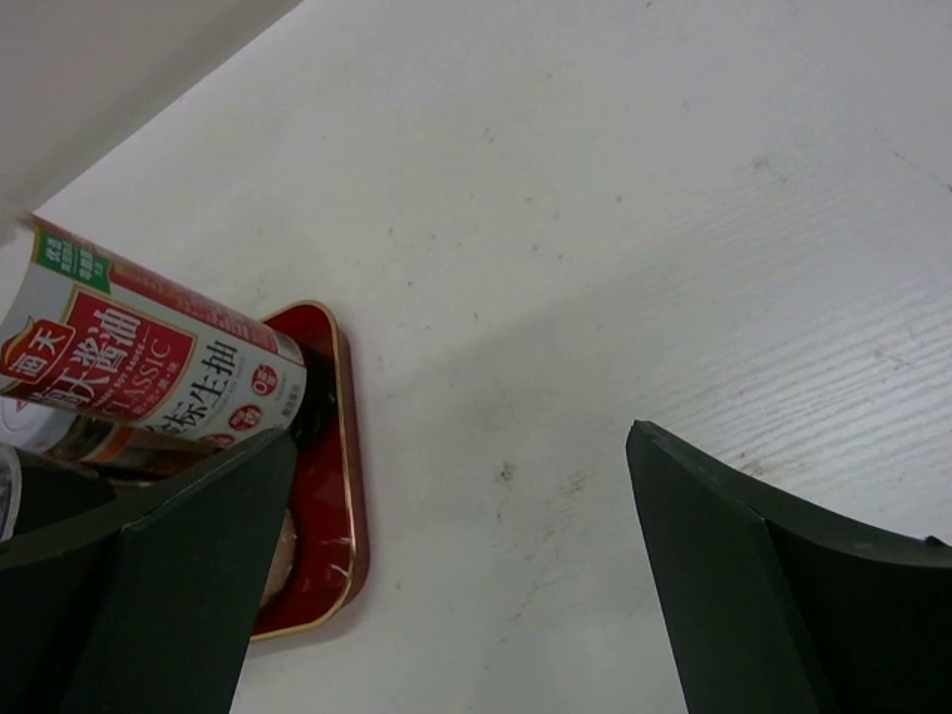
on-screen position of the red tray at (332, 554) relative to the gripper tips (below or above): Below.
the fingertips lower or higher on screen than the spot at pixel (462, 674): Higher.
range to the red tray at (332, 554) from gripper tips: 0.163 m.
